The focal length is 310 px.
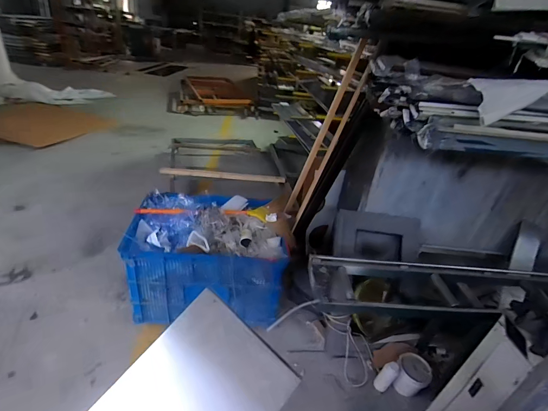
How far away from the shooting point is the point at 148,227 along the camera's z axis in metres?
1.64

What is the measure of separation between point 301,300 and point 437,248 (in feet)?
3.32

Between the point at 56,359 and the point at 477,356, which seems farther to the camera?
the point at 56,359

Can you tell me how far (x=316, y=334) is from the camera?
185.5 cm

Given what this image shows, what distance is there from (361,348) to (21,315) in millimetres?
1905

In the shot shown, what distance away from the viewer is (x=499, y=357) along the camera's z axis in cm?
104.5

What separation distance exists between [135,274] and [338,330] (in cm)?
110.0

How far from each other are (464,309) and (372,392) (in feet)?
2.10

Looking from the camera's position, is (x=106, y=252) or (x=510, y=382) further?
(x=106, y=252)

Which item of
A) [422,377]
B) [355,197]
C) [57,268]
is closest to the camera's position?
[422,377]

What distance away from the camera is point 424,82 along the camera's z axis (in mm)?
1060

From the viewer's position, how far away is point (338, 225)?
6.294 feet

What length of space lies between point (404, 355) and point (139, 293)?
144.9cm

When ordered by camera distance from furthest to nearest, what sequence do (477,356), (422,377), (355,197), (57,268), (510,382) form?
1. (57,268)
2. (355,197)
3. (422,377)
4. (477,356)
5. (510,382)

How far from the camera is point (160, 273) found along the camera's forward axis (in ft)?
5.05

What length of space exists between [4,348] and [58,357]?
25.8 centimetres

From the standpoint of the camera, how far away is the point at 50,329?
1682 millimetres

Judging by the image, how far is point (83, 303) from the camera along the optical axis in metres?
1.85

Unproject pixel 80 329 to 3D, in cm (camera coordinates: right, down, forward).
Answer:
(-108.0, 69.4, 171.9)

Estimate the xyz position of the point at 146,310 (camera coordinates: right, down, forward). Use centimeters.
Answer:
(-68.5, 56.6, 165.5)

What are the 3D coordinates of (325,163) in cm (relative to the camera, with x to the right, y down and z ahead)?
(30.6, -24.8, 182.1)

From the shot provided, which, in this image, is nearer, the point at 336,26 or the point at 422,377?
the point at 336,26

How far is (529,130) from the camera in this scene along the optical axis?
1353 mm
